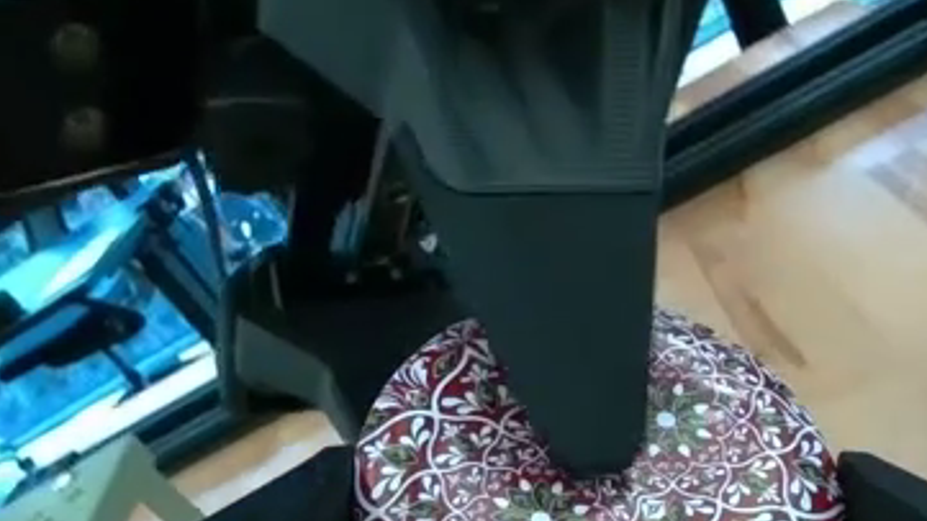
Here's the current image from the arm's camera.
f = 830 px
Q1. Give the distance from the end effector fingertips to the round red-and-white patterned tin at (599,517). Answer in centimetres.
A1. 1.5 centimetres.

